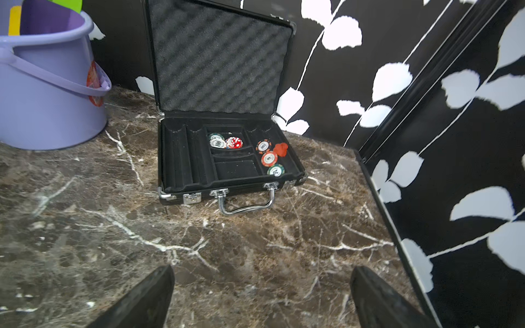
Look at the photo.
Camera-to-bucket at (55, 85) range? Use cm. approximately 27.1 centimetres
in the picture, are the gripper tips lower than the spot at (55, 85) yes
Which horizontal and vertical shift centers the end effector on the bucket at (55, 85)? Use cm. left: 30.4 centimetres and up: 6.9 centimetres
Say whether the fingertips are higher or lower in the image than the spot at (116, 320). higher
